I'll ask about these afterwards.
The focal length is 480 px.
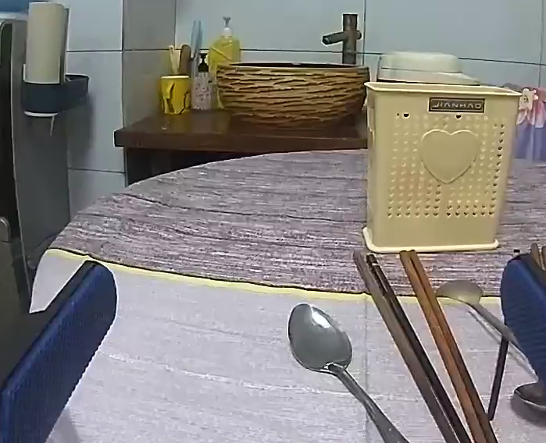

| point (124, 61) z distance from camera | 106.7 cm |
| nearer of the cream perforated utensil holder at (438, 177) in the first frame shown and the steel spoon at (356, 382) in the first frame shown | the steel spoon |
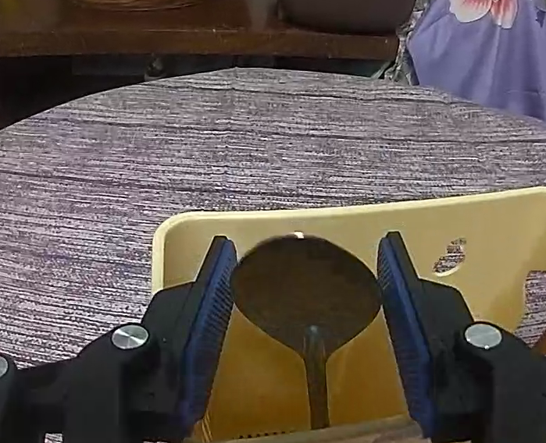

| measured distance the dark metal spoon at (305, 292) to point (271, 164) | 28.9 cm |
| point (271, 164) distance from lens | 40.6 cm |
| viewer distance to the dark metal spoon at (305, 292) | 12.5 cm |
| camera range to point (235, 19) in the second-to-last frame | 137.9 cm |
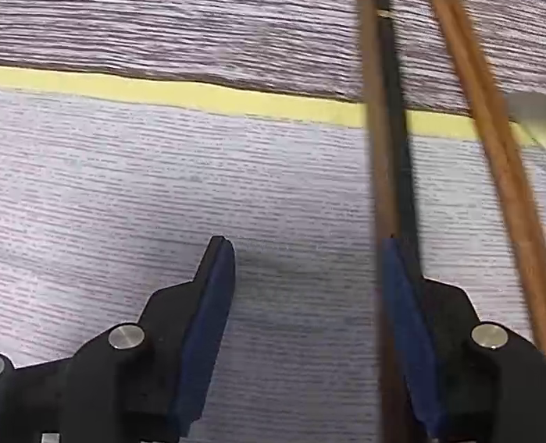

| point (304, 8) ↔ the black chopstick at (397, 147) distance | 7.4 cm |
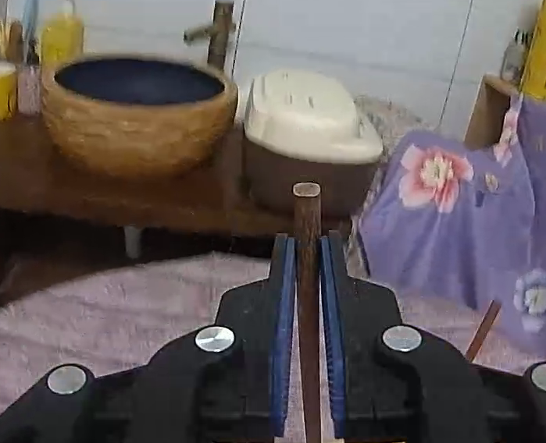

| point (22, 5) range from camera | 96.5 cm |
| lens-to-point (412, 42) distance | 114.7 cm |
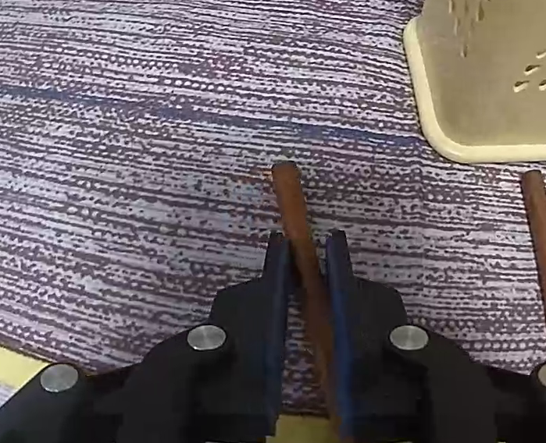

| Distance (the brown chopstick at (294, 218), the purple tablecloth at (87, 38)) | 10.3 cm |
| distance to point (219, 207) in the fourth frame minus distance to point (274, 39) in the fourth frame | -30.6 cm |
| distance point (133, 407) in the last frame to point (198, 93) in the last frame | 11.2 cm |
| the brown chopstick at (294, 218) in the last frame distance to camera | 13.6 cm |
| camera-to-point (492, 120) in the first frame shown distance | 39.5 cm |
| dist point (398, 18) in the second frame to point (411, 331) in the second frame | 65.8 cm |
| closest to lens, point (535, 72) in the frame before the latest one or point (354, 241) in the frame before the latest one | point (354, 241) in the frame before the latest one |
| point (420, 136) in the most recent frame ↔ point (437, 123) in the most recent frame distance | 0.7 cm |
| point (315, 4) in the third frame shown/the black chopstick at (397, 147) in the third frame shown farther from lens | point (315, 4) in the third frame shown |
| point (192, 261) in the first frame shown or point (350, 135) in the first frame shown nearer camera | point (192, 261) in the first frame shown |
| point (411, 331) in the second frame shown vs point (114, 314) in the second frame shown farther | point (114, 314) in the second frame shown |
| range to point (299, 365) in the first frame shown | 29.3 cm |
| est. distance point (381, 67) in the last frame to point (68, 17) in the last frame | 12.2 cm |
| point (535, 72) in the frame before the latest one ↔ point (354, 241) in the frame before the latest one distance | 66.0 cm |
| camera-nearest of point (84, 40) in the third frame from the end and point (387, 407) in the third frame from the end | point (387, 407) in the third frame from the end |
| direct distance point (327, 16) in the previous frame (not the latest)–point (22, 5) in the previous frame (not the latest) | 76.6 cm |
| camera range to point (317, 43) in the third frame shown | 17.3 cm |
